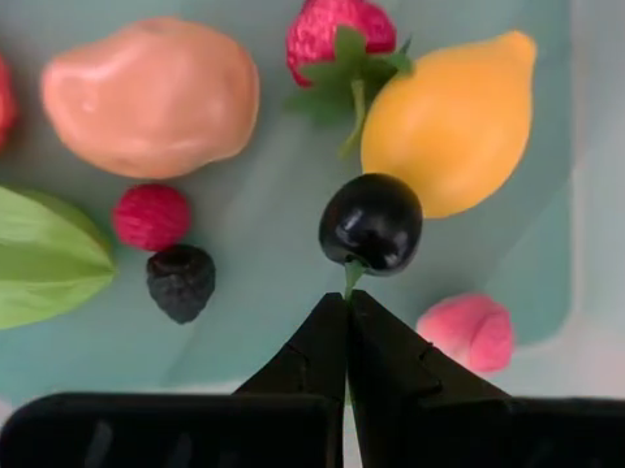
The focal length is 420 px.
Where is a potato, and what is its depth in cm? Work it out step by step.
Pixel: (151, 95)
Opposite edges: (60, 137), (253, 62)
Size in pixels = √((253 - 60)² + (137 - 62)²) = 207 px
Physical size ≈ 5.6 cm
Distance from the camera = focal length × physical size / size in pixels = 420 × 5.6 / 207 = 11.4 cm
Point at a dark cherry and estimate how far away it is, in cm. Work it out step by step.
Pixel: (371, 224)
Opposite edges: (322, 215), (421, 231)
Size in pixels = √((421 - 322)² + (231 - 215)²) = 100 px
Physical size ≈ 2.3 cm
Distance from the camera = focal length × physical size / size in pixels = 420 × 2.3 / 100 = 9.7 cm
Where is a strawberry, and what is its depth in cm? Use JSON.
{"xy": [335, 37], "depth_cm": 10.7}
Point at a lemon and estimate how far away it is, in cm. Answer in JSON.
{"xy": [452, 124], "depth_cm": 10.5}
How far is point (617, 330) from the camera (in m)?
0.159
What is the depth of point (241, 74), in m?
0.114
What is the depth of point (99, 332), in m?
0.160
